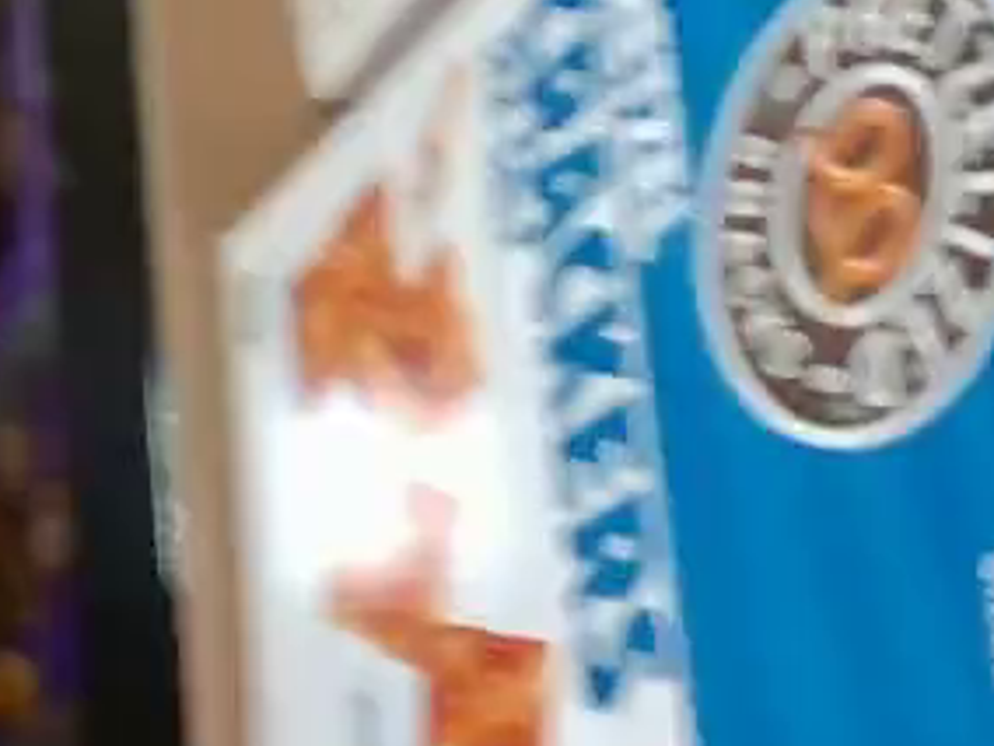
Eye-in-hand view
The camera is 0.346 metres above the shelf.
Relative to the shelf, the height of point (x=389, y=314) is 0.068 metres.
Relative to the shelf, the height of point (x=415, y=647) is 0.067 metres.
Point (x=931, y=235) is 0.188 metres above the shelf.
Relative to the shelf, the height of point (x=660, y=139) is 0.144 metres.
